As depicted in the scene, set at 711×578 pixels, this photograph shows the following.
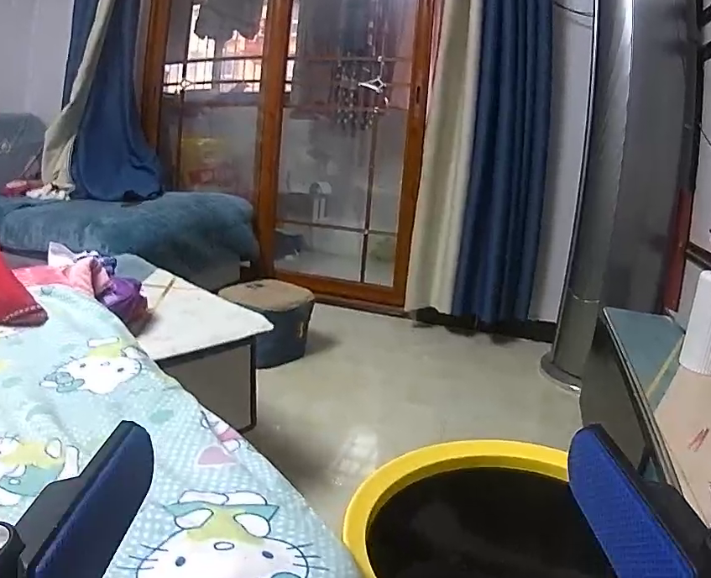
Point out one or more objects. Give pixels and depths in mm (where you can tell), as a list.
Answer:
- stool (274,315)
- yellow-rimmed trash bin (449,461): 458 mm
- tall air conditioner (624,137): 1512 mm
- white vase (709,323): 826 mm

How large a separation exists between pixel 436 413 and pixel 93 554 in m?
1.55

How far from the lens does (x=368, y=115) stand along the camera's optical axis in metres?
2.46

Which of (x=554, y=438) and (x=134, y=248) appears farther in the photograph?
(x=134, y=248)

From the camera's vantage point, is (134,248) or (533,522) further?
(134,248)

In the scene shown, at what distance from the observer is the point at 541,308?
2.15 m

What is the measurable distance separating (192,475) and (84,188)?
2401 mm

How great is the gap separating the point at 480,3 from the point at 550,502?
1944mm

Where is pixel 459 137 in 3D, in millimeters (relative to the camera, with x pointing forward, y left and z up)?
(1981, -418, 609)

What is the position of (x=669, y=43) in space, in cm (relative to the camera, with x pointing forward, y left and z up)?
(142.7, -111.4, 87.3)

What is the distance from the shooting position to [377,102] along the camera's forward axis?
2.43 meters

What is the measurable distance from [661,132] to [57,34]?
347.3 cm

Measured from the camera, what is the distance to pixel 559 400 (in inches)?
65.86

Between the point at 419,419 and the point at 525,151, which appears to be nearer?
the point at 419,419

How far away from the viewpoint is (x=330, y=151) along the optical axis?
2.56 m

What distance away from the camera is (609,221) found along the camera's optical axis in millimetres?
1601

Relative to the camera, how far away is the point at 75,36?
7.737 feet

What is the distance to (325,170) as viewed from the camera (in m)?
2.60
